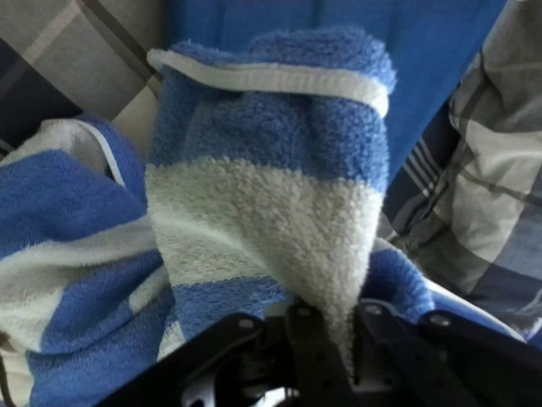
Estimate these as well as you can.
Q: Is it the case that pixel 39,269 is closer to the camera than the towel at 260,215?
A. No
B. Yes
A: A
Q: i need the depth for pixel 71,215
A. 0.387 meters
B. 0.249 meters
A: B
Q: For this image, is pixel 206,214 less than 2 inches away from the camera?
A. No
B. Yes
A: A
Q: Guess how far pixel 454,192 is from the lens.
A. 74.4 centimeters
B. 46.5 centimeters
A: B
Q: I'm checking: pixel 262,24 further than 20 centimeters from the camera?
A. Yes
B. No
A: A
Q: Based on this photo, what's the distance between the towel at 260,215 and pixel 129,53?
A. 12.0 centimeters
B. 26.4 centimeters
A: B
